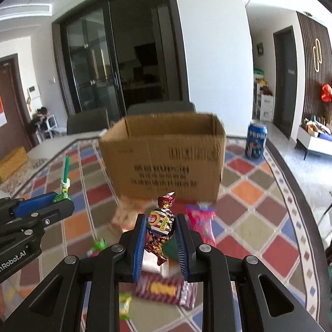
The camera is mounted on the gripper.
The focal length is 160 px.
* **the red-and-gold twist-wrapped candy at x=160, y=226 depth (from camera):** 11.0 centimetres
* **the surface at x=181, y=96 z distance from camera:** 141.3 centimetres
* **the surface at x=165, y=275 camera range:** 19.8 centimetres
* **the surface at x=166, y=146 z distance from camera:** 25.6 centimetres
